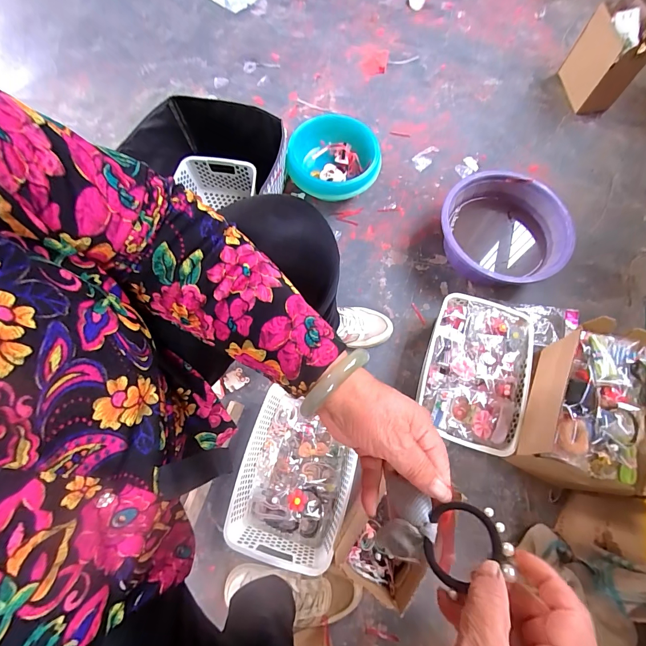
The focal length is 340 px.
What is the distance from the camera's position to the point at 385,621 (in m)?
0.62

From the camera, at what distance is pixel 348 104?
1.07 metres

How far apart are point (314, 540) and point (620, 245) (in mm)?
1027

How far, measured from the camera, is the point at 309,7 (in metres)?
1.30

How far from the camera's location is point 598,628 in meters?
0.55

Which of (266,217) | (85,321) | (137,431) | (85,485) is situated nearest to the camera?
(85,485)

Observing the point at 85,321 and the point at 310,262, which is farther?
the point at 310,262

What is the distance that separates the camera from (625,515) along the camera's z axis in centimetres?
52.5

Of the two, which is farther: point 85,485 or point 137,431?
point 137,431

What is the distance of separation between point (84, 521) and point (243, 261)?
204 mm

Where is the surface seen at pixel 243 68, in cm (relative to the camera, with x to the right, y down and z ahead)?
(-27.9, -89.7, 119.9)

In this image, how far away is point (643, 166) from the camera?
37.12 inches

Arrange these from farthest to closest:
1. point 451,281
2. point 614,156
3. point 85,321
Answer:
point 614,156, point 451,281, point 85,321

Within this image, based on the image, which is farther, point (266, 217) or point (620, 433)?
point (620, 433)

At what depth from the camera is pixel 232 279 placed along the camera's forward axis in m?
0.28

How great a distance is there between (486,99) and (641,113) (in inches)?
17.17

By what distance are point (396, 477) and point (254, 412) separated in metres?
0.52

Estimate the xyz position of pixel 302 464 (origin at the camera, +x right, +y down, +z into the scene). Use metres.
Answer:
(-0.041, 0.286, 0.685)

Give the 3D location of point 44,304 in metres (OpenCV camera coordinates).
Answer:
(-0.165, -0.011, 0.202)

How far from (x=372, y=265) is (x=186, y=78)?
0.94 meters

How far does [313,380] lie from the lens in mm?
264

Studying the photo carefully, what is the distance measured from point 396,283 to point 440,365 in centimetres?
25.8

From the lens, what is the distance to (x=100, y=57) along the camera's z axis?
1.20m
